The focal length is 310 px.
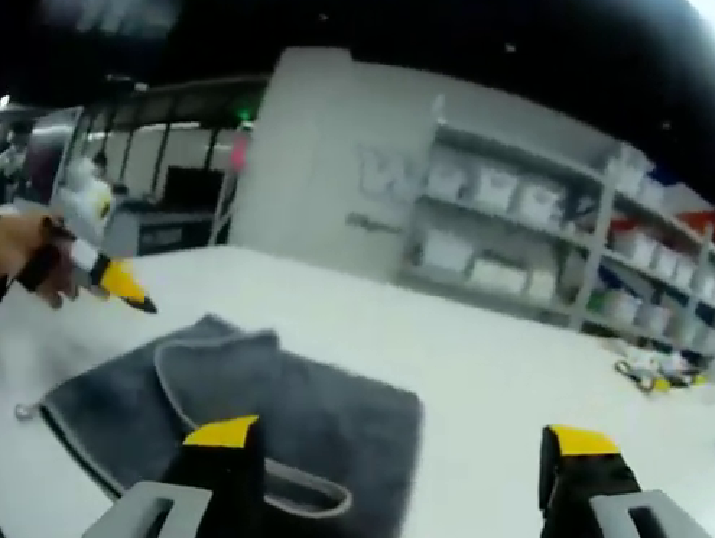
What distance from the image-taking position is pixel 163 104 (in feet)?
11.522

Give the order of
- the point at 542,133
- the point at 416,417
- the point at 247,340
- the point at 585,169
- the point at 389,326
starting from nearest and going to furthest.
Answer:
the point at 416,417 < the point at 247,340 < the point at 389,326 < the point at 585,169 < the point at 542,133

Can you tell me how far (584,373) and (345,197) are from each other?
247.1cm

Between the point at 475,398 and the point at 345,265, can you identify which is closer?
the point at 475,398

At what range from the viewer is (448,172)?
6.913ft

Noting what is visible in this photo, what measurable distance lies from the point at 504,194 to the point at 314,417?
7.006 ft

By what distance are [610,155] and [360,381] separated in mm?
2843

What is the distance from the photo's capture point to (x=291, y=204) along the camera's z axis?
2830 mm

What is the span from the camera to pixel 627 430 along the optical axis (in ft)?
1.042

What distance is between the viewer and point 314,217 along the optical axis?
282.1 centimetres

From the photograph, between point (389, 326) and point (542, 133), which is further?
point (542, 133)

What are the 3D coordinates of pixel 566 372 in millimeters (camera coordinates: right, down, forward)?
(487, 241, 567)

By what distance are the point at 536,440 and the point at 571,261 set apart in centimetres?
259.2

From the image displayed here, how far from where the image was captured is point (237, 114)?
3.409 meters

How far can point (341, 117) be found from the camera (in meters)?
2.673

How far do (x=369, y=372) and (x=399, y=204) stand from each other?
7.903ft

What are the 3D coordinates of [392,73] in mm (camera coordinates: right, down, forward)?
(281, -1935, 2561)

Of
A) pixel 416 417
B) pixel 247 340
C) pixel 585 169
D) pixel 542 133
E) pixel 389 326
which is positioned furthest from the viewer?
pixel 542 133

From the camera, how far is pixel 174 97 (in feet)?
11.430

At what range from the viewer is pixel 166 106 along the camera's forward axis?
351.5 centimetres

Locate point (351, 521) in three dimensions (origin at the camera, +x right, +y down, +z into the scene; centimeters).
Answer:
(-1.1, 19.6, 18.0)

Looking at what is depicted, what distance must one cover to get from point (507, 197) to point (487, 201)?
6.21 inches

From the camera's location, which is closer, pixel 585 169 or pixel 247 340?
pixel 247 340
